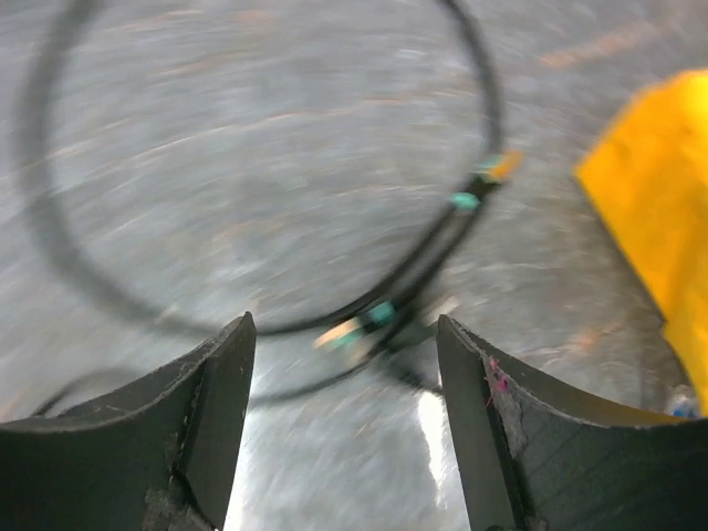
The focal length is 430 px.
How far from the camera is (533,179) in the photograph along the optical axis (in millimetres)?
255

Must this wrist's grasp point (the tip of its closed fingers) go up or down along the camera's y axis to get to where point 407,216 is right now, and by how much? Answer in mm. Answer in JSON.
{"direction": "up", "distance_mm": 51}

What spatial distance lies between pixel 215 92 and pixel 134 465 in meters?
0.26

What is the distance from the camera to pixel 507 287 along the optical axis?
0.824ft

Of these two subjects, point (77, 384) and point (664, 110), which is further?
point (77, 384)

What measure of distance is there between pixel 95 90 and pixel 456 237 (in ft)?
0.83

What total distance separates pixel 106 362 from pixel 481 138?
0.877 feet

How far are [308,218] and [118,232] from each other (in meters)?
0.12

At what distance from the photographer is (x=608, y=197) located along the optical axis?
23.0 cm

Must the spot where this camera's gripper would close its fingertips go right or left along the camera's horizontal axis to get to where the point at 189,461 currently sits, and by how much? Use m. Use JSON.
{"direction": "left", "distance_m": 0.031}

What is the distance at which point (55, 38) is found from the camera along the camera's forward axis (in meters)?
0.29

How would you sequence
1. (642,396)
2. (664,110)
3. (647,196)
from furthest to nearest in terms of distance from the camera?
(642,396), (647,196), (664,110)

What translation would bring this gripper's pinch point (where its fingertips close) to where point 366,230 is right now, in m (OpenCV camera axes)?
(0.011, -0.042, 0.111)

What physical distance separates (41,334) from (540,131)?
333 millimetres

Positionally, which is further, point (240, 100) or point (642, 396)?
point (240, 100)

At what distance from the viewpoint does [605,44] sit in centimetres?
25.9

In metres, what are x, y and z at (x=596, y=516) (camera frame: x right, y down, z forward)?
(0.034, 0.034, 0.059)

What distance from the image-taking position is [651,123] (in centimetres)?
18.5

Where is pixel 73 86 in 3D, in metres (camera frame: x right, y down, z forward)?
(-0.184, -0.119, 0.283)

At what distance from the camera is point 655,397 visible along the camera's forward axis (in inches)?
9.43

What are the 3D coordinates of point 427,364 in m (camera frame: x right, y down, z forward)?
(0.044, 0.057, 0.250)

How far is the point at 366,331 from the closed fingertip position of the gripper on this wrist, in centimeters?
10.7

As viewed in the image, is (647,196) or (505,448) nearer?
(505,448)

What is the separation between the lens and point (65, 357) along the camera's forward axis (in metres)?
0.27

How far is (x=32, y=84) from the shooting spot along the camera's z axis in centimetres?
28.6

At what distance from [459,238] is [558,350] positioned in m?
0.09

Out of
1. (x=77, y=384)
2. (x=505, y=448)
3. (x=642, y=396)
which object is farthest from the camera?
(x=77, y=384)
